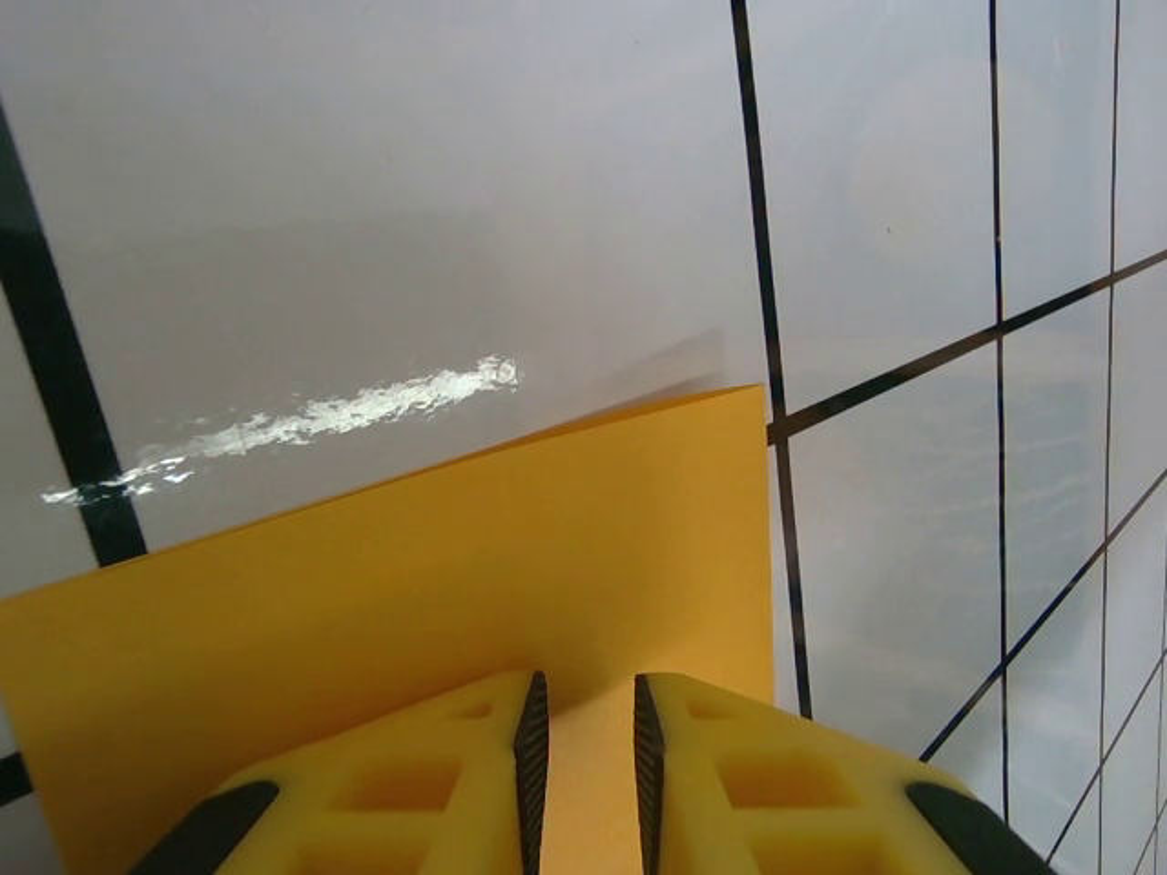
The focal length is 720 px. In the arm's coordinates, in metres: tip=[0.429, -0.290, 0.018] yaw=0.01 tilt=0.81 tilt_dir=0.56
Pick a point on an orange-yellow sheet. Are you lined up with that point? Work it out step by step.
Orange-yellow sheet: at (593, 555)
Going straight down, the gripper lands at: (564, 691)
Gap right in the picture ≈ 0.004 m
Gap up in the picture ≈ 0.018 m
Picture right, in the arm's axes = (cos(yaw), sin(yaw)) = (cos(0.01), sin(0.01)) = (1.000, 0.010)
Picture up, in the arm's axes = (-sin(yaw), cos(yaw)) = (-0.010, 1.000)
Move = gap right × picture right + gap up × picture up = 0.004 × (1.000, 0.010) + 0.018 × (-0.010, 1.000) = (0.004, 0.018) m
Target = tip + move = (0.429, -0.290) + (0.004, 0.018) = (0.433, -0.272) m
Distance to move = √(0.004² + 0.018²) = 0.018 m
Lined up (within 0.02 m)? 0.018 < 0.02, so yes
